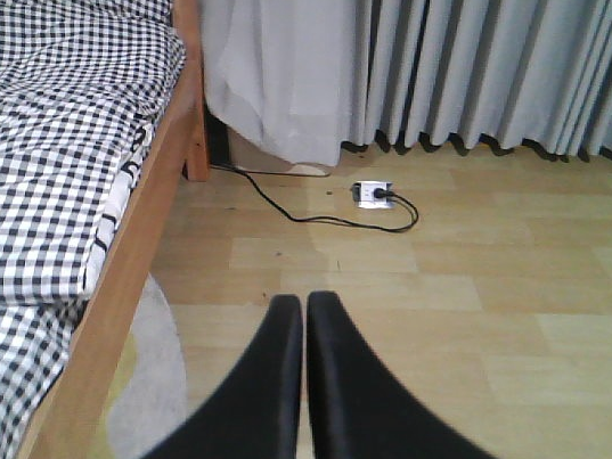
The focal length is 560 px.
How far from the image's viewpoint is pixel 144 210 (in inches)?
41.15

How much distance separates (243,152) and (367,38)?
0.52 m

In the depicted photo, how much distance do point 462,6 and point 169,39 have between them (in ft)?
2.91

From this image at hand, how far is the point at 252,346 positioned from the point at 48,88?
104.6cm

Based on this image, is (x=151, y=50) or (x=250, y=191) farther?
(x=250, y=191)

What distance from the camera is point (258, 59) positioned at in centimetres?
157.0

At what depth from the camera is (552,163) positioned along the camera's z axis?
6.441ft

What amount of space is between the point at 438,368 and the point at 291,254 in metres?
0.49

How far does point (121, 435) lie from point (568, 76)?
5.341ft

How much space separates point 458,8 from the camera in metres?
1.67

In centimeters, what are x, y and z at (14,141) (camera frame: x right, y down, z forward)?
(-42.3, -12.8, 81.5)

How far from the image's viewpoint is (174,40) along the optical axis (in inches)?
54.63

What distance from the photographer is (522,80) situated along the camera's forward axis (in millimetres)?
1804

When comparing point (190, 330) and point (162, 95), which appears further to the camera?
point (190, 330)

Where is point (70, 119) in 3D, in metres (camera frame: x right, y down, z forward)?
(-0.371, -0.174, 0.880)

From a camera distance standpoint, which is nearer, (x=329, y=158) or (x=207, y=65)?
(x=207, y=65)

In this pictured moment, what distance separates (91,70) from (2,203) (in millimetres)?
529

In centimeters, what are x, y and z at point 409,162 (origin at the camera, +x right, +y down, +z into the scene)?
(35.8, -23.2, 193.6)

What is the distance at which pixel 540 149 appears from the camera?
80.39 inches

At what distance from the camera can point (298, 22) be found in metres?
1.54

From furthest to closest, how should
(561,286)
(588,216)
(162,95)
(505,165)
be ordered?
1. (505,165)
2. (588,216)
3. (561,286)
4. (162,95)

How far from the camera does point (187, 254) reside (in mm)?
1512

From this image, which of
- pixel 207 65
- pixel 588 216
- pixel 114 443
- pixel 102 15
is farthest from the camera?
pixel 588 216
